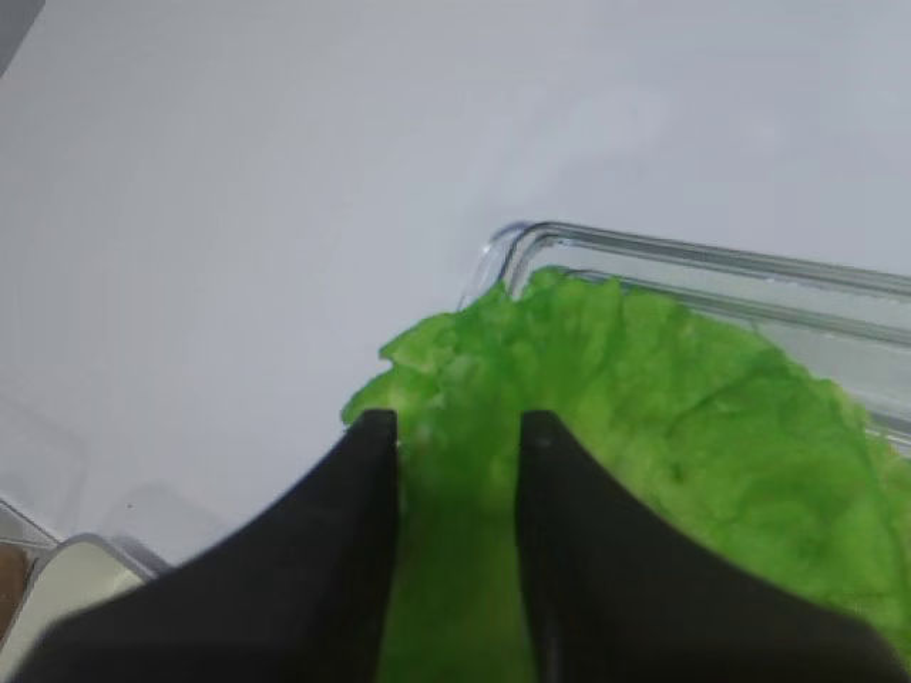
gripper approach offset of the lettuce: 1.7 centimetres.
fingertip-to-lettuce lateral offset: Right 5.9 centimetres.
